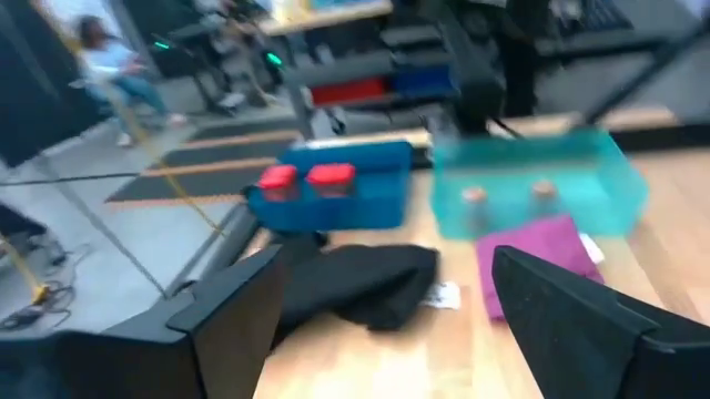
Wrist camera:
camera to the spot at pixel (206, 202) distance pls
2607 mm.
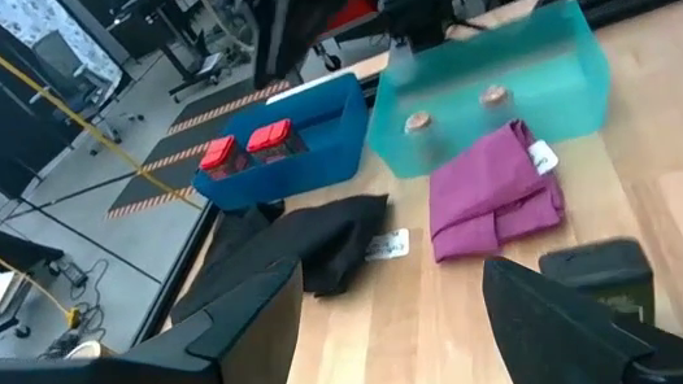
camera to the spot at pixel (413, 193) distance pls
492 mm.
